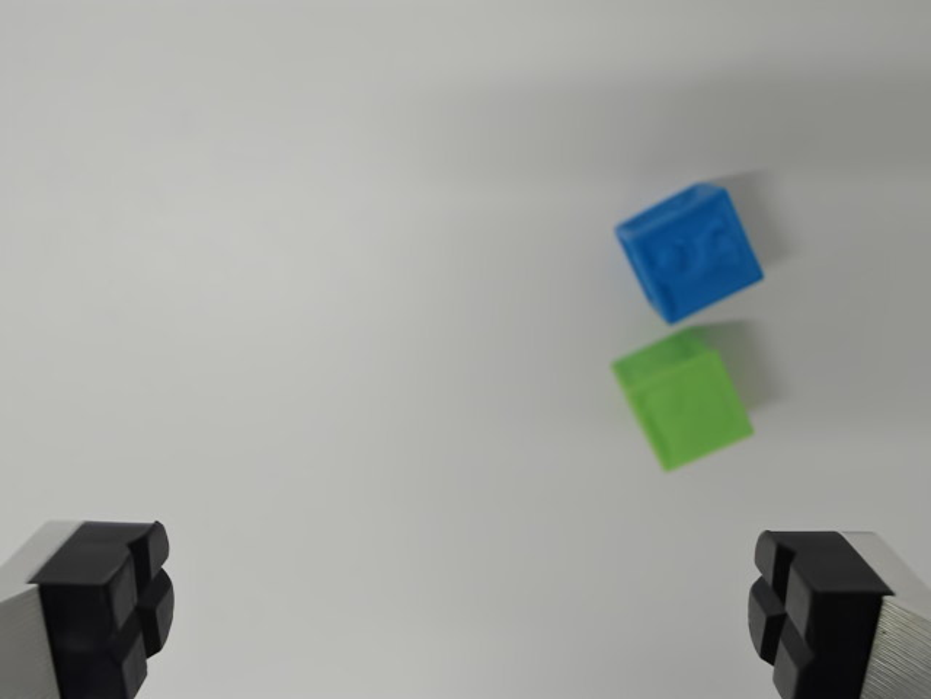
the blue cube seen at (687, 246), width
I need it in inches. 2.3
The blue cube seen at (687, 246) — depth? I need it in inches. 15.3
